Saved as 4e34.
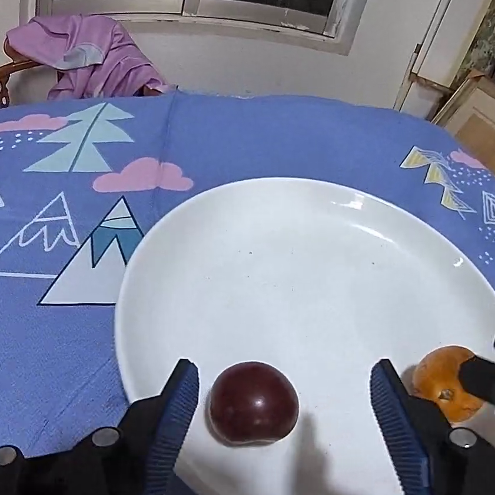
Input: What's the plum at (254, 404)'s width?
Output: 39 millimeters.
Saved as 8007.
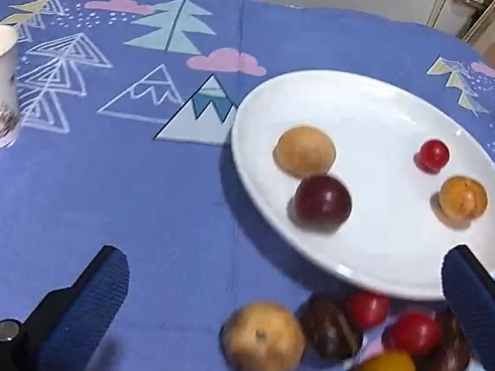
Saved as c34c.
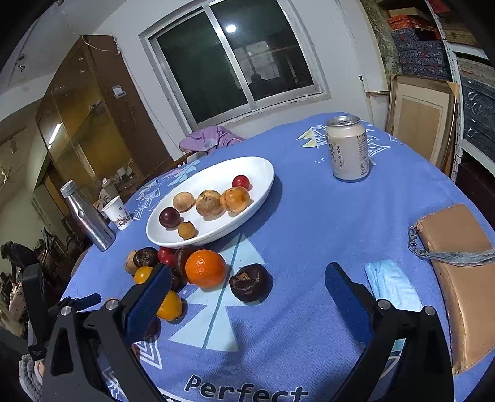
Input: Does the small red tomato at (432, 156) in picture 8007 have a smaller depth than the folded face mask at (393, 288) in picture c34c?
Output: Nope.
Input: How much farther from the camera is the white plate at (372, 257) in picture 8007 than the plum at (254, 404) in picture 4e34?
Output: 119 millimeters.
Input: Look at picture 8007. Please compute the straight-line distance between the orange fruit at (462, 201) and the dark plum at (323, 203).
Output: 127 millimeters.
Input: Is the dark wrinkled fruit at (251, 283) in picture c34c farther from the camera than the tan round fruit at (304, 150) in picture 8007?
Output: Nope.
